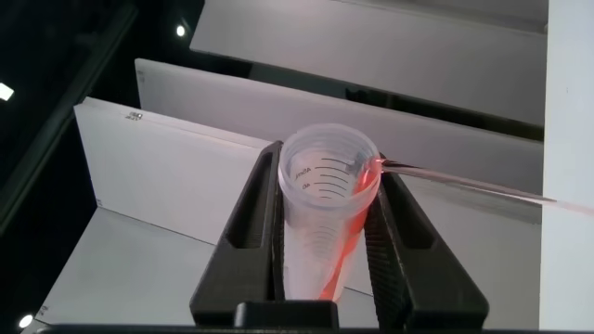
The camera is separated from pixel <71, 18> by 219.4cm.
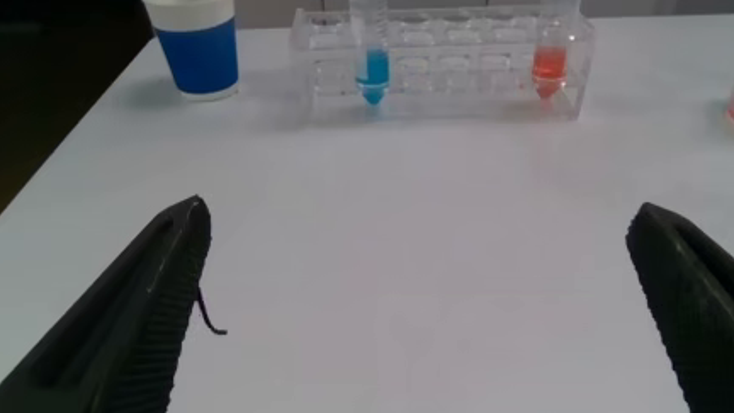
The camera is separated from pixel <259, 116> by 48.7cm.
